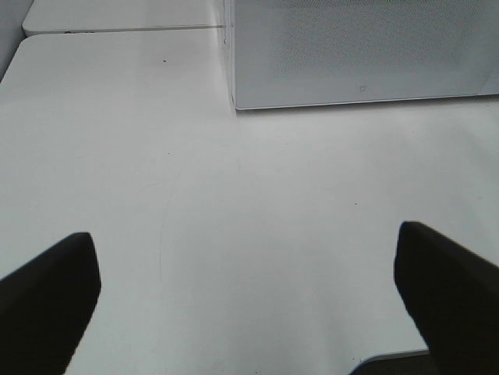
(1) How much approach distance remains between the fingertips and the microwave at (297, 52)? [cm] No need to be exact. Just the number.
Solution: 40
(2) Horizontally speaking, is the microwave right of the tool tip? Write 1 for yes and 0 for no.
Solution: 1
